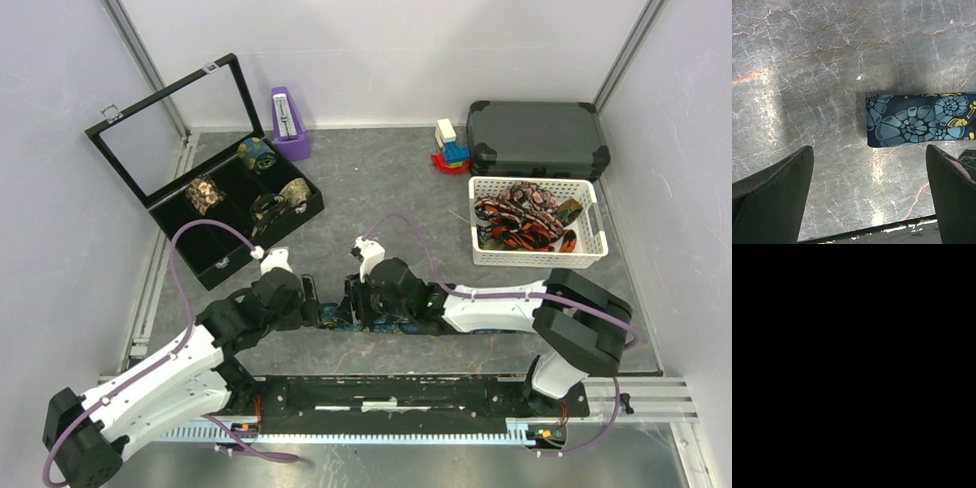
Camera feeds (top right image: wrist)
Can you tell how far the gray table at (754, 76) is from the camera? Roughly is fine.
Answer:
The camera is 7 inches from the gray table at (754, 76).
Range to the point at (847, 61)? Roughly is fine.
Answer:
That's 8 inches.
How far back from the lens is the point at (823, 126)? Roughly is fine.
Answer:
About 8 inches.
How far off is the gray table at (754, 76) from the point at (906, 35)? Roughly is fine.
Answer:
roughly 5 inches
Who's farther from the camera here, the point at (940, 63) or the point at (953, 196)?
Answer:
The point at (940, 63) is the farther one.
